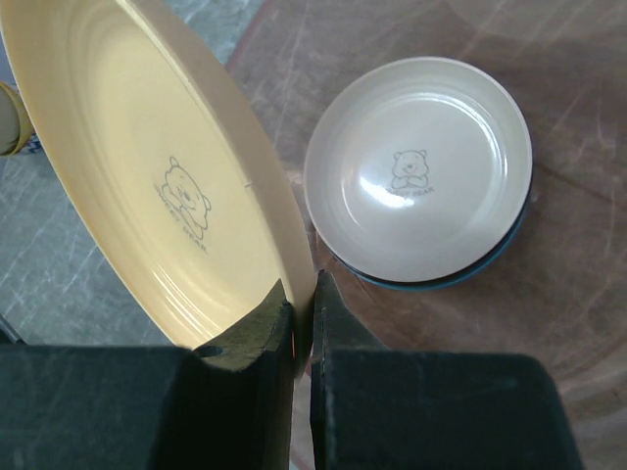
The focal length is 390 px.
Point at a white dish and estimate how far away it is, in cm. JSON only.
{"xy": [418, 162], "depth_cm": 34.7}
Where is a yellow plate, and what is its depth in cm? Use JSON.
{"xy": [160, 151], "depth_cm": 17.5}
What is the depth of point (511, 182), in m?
0.302
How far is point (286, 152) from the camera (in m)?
0.456
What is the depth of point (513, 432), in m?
0.030
